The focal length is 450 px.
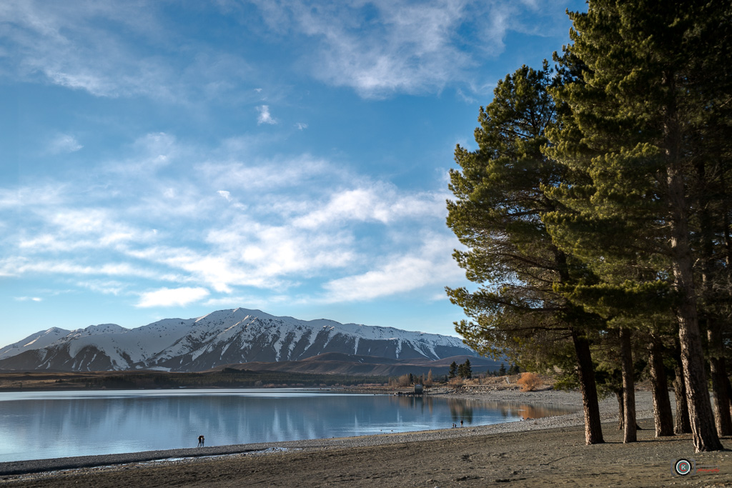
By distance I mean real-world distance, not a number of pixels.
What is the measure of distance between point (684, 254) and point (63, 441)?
204 ft

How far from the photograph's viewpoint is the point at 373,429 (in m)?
62.2

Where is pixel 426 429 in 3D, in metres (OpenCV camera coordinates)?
(7.89, 24.17, 59.06)

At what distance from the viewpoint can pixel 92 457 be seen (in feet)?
121

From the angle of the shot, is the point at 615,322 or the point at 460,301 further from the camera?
the point at 460,301

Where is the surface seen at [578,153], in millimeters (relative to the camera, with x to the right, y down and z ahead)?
(6489, -2770, 13805)

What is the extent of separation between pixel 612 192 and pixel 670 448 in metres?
9.60

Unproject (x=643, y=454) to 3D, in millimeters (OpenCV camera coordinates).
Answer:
(8940, 6806, 14602)

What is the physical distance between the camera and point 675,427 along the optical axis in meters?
22.4

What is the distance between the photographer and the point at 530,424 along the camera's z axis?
49.7 metres

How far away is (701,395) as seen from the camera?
12617 millimetres

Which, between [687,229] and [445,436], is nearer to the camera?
[687,229]

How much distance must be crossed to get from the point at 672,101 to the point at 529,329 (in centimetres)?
913

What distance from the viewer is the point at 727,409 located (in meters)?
17.2

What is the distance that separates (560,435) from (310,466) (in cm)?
1556

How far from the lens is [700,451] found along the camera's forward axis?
1263 centimetres

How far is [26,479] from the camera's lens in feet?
81.2

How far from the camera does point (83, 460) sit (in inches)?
1358

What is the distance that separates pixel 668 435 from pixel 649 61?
16434 mm

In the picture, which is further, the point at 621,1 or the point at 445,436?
the point at 445,436

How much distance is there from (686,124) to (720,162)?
79.9 inches

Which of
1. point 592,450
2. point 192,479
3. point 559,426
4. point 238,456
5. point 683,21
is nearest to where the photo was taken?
point 683,21

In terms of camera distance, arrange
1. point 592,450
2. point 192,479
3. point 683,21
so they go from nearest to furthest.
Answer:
point 683,21
point 592,450
point 192,479
